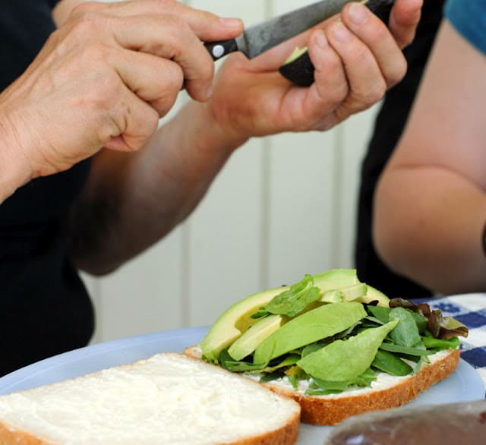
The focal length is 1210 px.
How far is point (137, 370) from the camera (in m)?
0.574
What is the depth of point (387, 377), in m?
0.571
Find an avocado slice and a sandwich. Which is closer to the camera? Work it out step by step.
Avocado slice: pixel (254, 304), depth ≈ 61.5 cm
Sandwich: pixel (335, 346), depth ≈ 55.4 cm
Depths: 55.4 < 61.5
Answer: sandwich
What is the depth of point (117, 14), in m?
0.675
